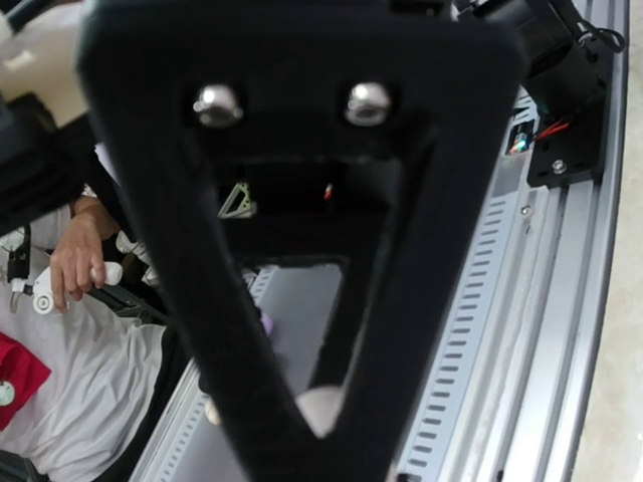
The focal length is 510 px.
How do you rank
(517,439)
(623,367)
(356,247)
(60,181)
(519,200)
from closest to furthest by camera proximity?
(60,181)
(356,247)
(623,367)
(517,439)
(519,200)

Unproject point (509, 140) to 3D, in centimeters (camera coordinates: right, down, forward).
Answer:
(19.8, -10.4, 50.1)

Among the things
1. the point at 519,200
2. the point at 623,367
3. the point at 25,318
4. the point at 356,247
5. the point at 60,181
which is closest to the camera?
the point at 60,181

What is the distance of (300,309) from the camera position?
23.54 inches

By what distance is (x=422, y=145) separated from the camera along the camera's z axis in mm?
69

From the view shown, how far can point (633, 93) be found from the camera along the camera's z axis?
40.3 centimetres

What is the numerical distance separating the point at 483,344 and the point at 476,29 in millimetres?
343

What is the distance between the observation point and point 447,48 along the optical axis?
6.2cm

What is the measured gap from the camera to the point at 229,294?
0.222 feet

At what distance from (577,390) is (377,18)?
0.31 meters

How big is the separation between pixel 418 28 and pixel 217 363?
0.05 m

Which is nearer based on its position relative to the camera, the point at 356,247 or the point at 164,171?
the point at 164,171

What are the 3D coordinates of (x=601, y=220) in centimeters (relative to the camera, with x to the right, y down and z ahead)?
(21.4, -1.6, 35.6)

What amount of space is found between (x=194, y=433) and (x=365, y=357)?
2.003ft

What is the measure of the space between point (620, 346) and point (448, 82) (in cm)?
29.6

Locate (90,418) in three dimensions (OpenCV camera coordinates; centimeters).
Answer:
(-40.6, 31.9, 85.2)

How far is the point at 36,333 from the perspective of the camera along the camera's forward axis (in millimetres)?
834

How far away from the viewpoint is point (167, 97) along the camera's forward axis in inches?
2.41

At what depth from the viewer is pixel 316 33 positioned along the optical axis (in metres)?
0.06

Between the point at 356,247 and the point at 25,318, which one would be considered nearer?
the point at 356,247

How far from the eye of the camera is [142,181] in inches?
2.51

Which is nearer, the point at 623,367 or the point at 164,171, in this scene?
the point at 164,171

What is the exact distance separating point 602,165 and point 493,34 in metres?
0.38
